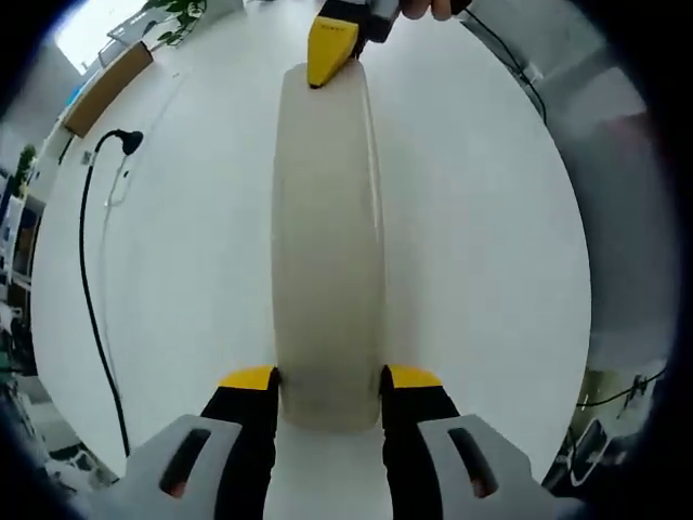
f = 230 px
<question>Give your best guess for how wide the long cream cutlery case is.</question>
<answer>5.4 cm</answer>
<question>How far back from the lens is the long cream cutlery case?</question>
<answer>10.6 cm</answer>
<question>Calculate the distance from the white table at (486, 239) to the long cream cutlery case at (326, 239).</question>
<answer>13.8 cm</answer>
